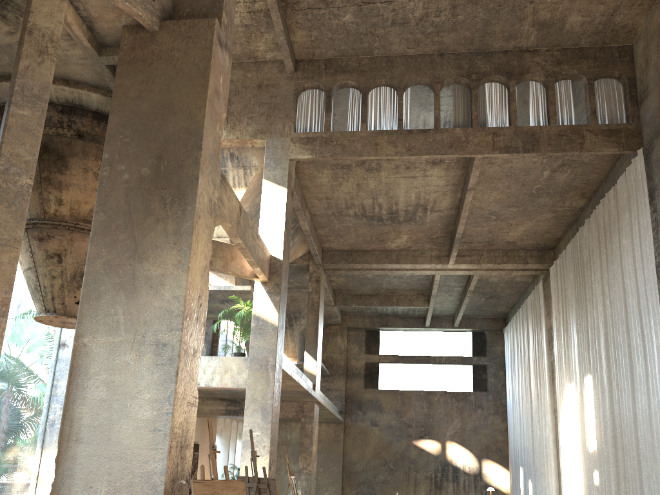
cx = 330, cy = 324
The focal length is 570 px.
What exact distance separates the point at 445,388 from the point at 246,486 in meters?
50.4

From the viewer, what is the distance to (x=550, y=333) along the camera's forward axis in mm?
20110

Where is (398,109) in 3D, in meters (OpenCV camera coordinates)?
(1.64, -5.11, 13.51)

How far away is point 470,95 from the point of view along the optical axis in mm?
13655

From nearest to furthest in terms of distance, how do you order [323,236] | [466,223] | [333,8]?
[333,8] < [466,223] < [323,236]

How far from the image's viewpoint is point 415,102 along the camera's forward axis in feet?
62.1

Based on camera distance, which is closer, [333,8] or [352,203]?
[333,8]

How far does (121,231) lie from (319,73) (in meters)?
9.96

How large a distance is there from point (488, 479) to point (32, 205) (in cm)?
2414

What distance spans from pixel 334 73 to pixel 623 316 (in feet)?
29.7

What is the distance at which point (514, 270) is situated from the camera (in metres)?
20.4

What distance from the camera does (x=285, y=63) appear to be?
45.2ft

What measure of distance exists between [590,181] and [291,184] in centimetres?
798

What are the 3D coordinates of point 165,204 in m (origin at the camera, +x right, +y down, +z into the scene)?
(-1.68, -1.22, 5.78)

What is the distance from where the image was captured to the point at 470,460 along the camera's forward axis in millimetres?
27338

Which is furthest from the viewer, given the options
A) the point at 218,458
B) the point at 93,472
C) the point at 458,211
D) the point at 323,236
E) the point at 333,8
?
the point at 218,458

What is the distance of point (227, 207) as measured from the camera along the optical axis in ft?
31.6

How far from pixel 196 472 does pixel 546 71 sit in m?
16.7

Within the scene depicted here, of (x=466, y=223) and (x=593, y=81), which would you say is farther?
(x=466, y=223)

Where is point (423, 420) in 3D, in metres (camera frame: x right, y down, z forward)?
(4.64, 4.78, 28.05)

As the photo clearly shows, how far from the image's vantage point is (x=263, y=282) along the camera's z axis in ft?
42.0

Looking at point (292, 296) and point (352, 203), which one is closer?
point (352, 203)

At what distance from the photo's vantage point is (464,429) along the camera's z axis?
90.9 feet
